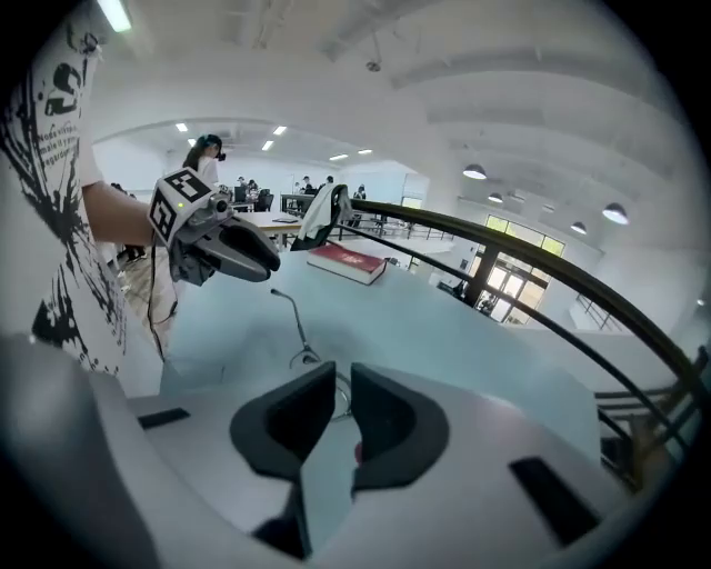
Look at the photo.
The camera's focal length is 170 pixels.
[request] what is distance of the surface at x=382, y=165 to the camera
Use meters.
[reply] 4.643 meters
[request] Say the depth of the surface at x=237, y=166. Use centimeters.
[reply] 368.8 centimeters
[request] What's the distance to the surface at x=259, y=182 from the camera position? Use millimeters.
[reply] 4145 millimeters
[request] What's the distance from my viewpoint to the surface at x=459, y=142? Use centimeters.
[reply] 328.6 centimeters
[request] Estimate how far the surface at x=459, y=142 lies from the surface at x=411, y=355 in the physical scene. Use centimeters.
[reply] 572.7 centimeters
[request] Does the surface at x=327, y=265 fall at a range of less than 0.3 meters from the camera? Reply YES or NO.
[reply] NO
